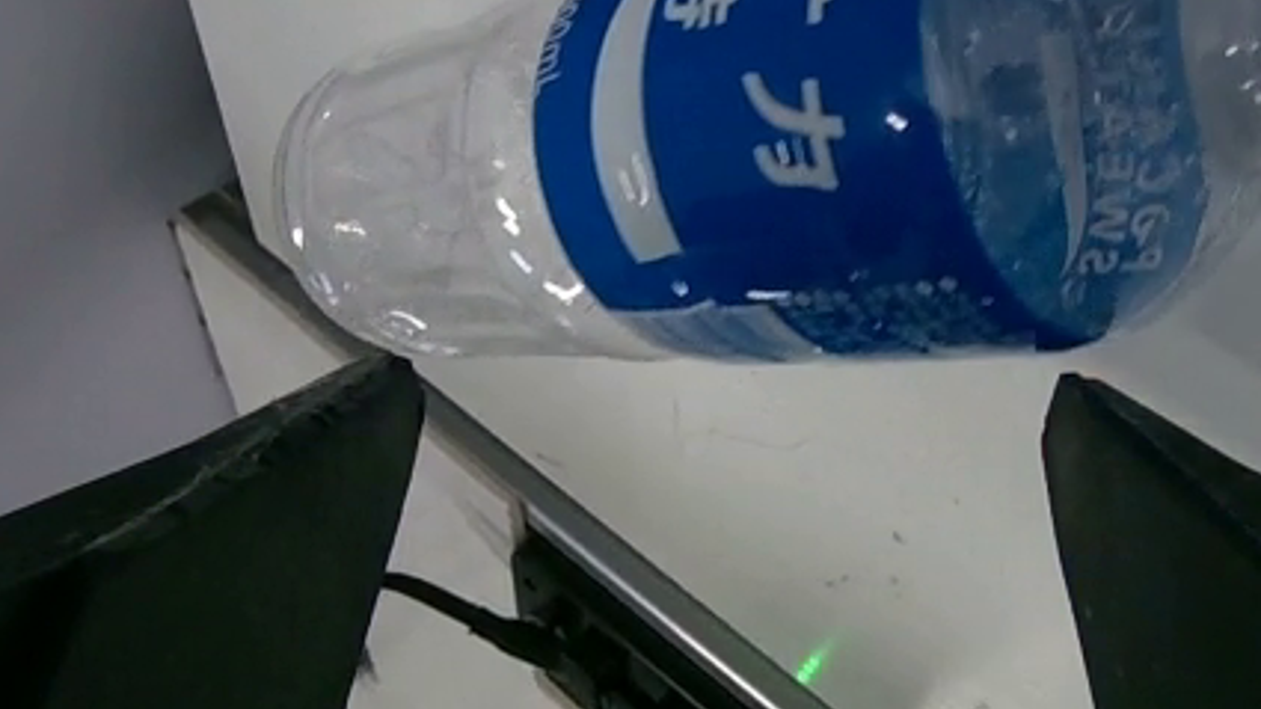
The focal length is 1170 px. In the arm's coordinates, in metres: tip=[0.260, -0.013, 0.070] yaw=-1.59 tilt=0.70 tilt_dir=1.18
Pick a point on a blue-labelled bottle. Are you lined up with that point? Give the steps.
Blue-labelled bottle: pixel (805, 99)
Spot straight below the gripper: (747, 369)
Gap right in the image ≈ 0.011 m
Gap up in the image ≈ 0.044 m
Image right, in the arm's axes = (cos(yaw), sin(yaw)) = (cos(-1.59), sin(-1.59)) = (-0.019, -1.000)
Image up, in the arm's axes = (-sin(yaw), cos(yaw)) = (1.000, -0.019)
Move = gap right × image right + gap up × image up = 0.011 × (-0.019, -1.000) + 0.044 × (1.000, -0.019) = (0.044, -0.012) m
New position = tip + move = (0.260, -0.013) + (0.044, -0.012) = (0.304, -0.025) m
Length of the move = √(0.044² + (-0.012)²) = 0.046 m
Lined up (within 0.02 m)? 0.046 ≥ 0.02, so no
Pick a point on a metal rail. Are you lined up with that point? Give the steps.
Metal rail: pixel (636, 594)
Spot straight below the gripper: (747, 369)
Gap right in the image ≈ -0.096 m
Gap up in the image ≈ -0.193 m
Image right, in the arm's axes = (cos(yaw), sin(yaw)) = (cos(-1.59), sin(-1.59)) = (-0.019, -1.000)
Image up, in the arm's axes = (-sin(yaw), cos(yaw)) = (1.000, -0.019)
Move = gap right × image right + gap up × image up = -0.096 × (-0.019, -1.000) + (-0.193) × (1.000, -0.019) = (-0.191, 0.100) m
New position = tip + move = (0.260, -0.013) + (-0.191, 0.100) = (0.069, 0.087) m
Length of the move = √((-0.191)² + 0.100²) = 0.216 m
Lined up (within 0.02 m)? 0.216 ≥ 0.02, so no
